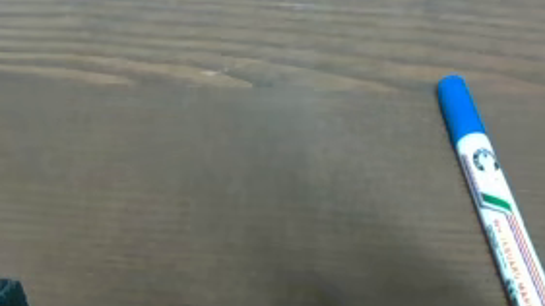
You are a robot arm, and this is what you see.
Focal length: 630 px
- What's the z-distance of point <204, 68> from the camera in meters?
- 0.336 metres
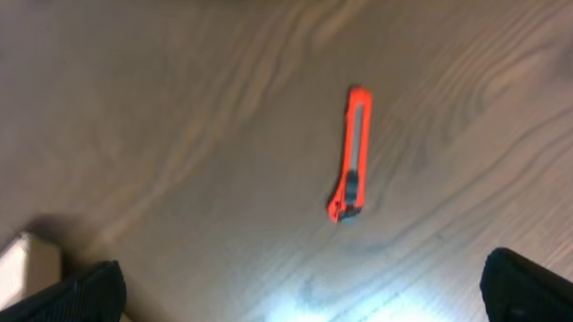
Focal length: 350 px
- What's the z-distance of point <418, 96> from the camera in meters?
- 0.384 metres
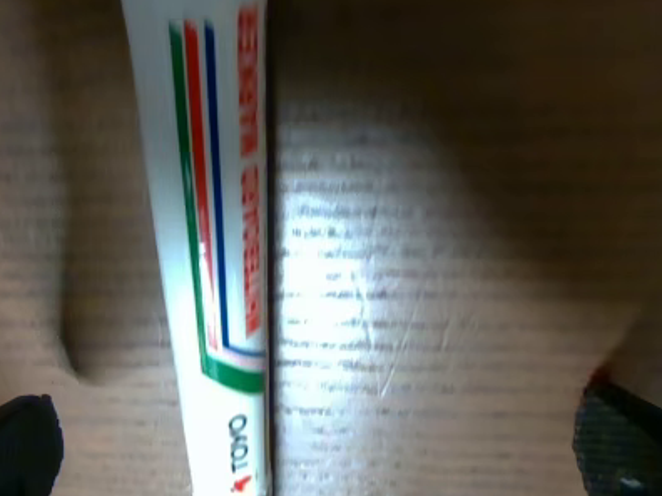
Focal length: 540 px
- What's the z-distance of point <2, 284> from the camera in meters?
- 0.094 metres
